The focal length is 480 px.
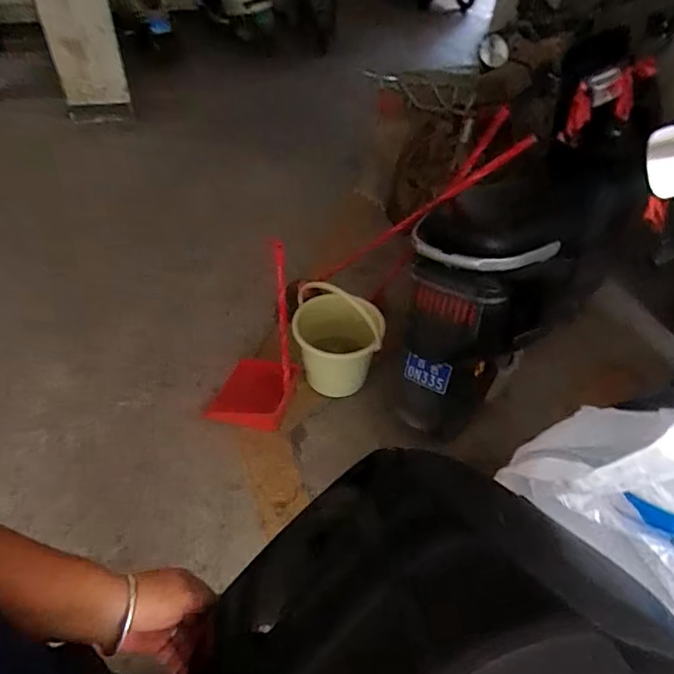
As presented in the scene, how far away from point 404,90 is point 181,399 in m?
1.508

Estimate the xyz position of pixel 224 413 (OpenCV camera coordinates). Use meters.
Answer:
(-0.370, 0.252, 1.586)

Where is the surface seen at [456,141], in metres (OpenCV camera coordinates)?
(0.551, -0.902, 2.219)

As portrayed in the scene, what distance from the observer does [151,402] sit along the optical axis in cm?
159.2

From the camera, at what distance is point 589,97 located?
1.678m

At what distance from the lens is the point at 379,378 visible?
1.562 metres

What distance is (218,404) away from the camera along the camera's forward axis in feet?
5.293

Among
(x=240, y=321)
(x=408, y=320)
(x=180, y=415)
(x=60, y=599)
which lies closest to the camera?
(x=60, y=599)

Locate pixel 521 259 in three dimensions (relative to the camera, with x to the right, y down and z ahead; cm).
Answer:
(46.1, -19.4, 120.1)

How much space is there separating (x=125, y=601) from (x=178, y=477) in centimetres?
108.4

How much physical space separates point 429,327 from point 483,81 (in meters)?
1.180

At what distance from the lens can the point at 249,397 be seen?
161.6 cm

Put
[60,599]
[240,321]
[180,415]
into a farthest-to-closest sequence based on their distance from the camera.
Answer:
[240,321] > [180,415] > [60,599]

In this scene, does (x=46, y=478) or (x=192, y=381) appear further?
(x=192, y=381)

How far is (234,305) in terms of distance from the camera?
6.704 feet

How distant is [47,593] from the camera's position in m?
0.385

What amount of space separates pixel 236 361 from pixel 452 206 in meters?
0.925

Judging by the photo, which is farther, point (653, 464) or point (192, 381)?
point (192, 381)

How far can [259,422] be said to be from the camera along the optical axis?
1.559 m

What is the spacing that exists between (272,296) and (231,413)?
0.556 m

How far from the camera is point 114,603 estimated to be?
40.6 centimetres

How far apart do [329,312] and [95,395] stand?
2.872 feet

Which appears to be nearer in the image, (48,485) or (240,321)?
(48,485)
